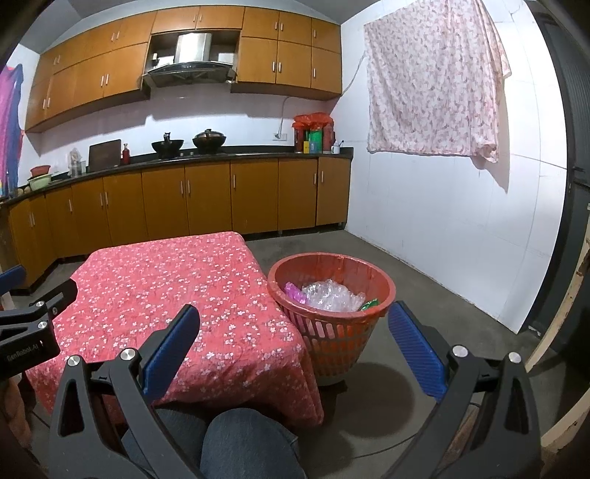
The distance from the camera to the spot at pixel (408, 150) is 1.44 m.
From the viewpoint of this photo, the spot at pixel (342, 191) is 2.21 m away.
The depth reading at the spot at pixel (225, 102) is 1.97 m.
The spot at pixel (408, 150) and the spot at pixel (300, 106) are 1.44 m apart.
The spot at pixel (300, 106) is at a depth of 2.29 m.
